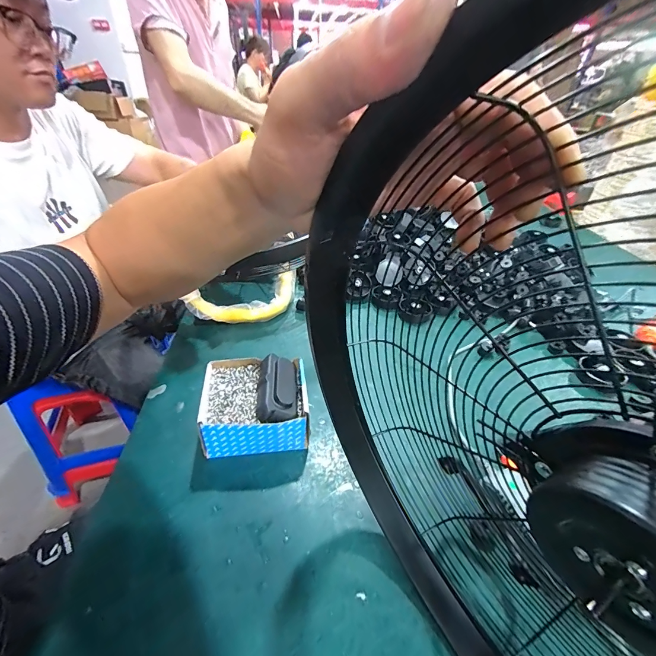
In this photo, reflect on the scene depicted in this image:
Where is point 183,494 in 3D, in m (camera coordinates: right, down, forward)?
(-0.169, 0.195, 0.388)

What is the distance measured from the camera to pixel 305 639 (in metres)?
0.295

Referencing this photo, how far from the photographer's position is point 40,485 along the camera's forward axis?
1.172 m

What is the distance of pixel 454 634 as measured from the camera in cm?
30.2

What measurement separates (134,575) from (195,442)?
0.148 meters

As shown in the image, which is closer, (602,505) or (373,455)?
(602,505)

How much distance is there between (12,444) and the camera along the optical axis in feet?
3.849

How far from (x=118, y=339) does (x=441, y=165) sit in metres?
0.811

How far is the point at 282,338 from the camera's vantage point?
0.625 m

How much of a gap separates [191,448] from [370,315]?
31.1cm

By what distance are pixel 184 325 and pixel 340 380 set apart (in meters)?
0.417

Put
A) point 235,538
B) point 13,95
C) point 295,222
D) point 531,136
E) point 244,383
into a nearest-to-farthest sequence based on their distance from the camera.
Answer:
point 531,136
point 295,222
point 235,538
point 244,383
point 13,95

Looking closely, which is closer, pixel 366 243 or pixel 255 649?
pixel 366 243

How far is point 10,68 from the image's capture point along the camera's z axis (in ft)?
1.657

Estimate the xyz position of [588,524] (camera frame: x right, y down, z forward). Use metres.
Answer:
(0.126, 0.095, 0.160)

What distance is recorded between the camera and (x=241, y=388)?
1.483 ft

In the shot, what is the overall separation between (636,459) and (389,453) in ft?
0.745

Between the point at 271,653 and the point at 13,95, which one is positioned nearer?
the point at 271,653

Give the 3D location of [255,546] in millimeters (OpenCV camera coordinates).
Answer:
(-77, 233, 354)

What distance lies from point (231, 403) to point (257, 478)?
3.91 inches

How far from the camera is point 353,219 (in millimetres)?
200

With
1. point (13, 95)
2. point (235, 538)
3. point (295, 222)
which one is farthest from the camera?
point (13, 95)

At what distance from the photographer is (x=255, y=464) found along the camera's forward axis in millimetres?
423
